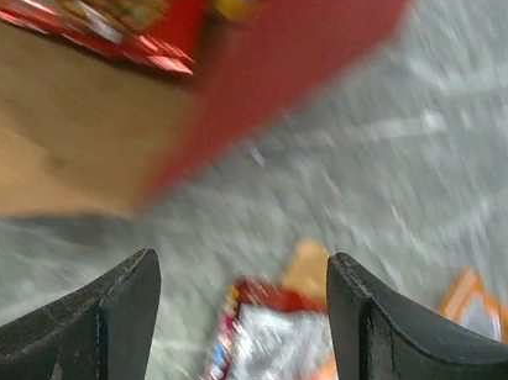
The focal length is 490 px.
<question>Explaining to a person looking back at the camera: is the tan packet at pixel 472,307 on their right or left relative to the red packet at pixel 135,9?
A) right
B) left</question>
<answer>B)</answer>
<question>If the robot pushed the tan packet at pixel 472,307 sideways toward the red packet at pixel 135,9, would it push to the left or right, as seen by the camera?
A) right
B) left</question>
<answer>B)</answer>
